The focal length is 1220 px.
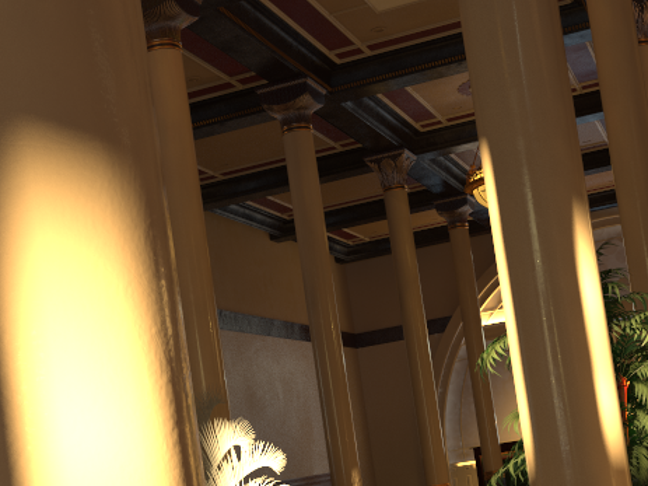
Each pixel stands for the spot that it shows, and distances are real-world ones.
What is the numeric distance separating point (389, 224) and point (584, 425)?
560 inches

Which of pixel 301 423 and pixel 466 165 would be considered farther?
pixel 301 423

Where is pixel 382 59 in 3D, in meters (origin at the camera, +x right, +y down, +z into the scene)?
(0.69, -2.16, 14.95)

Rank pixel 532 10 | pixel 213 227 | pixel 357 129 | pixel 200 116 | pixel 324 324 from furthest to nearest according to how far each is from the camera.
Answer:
pixel 213 227 → pixel 357 129 → pixel 200 116 → pixel 324 324 → pixel 532 10

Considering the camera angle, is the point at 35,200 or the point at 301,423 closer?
the point at 35,200

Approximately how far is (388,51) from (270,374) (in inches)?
350

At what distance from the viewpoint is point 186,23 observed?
455 inches

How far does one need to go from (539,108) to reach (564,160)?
20 centimetres

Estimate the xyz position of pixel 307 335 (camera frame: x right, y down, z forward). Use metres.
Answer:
(-0.30, 1.86, 24.43)

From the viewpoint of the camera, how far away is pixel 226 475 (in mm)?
10119

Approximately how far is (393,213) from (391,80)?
3542 mm

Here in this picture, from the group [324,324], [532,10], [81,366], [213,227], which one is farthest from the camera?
[213,227]

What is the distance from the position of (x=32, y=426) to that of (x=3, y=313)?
9cm

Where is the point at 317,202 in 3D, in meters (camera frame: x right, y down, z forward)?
(-0.08, -0.45, 14.32)

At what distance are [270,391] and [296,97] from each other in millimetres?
8880

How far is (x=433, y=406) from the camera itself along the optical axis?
1765 cm

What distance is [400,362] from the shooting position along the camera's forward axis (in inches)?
1063

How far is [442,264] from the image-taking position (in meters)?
27.0

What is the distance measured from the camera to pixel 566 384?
13.4 feet

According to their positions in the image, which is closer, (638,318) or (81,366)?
(81,366)

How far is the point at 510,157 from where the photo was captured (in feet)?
14.0

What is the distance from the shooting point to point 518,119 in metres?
4.26

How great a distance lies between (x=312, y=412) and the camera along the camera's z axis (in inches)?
941
